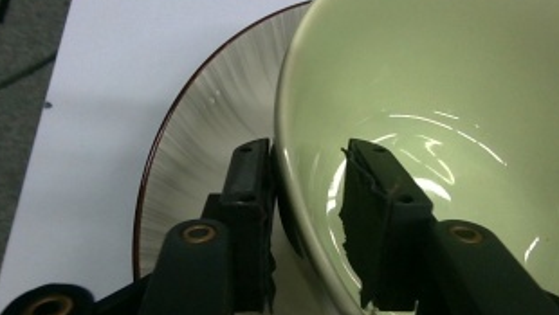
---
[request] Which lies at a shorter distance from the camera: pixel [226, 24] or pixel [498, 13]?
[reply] Pixel [498, 13]
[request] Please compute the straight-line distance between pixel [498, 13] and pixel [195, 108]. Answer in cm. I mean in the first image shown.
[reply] 10.0 centimetres
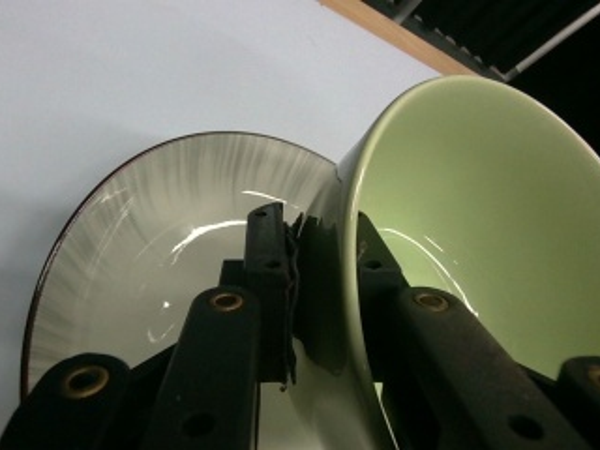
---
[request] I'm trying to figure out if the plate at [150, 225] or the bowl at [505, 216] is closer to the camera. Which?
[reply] The plate
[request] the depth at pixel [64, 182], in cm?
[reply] 15.0 centimetres
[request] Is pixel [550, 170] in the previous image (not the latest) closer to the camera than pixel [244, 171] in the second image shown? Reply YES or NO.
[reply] YES
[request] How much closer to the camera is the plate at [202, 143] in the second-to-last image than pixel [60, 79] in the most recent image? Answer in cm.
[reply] 4.2 centimetres
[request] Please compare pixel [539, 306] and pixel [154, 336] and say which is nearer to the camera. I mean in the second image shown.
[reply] Pixel [154, 336]
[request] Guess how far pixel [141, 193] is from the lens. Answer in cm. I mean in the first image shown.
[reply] 10.2 centimetres
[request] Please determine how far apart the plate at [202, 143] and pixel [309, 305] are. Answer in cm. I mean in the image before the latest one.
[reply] 6.3 centimetres
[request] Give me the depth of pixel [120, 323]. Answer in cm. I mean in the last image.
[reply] 13.3 centimetres
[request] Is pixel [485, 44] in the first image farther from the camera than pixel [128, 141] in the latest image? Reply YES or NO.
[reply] NO
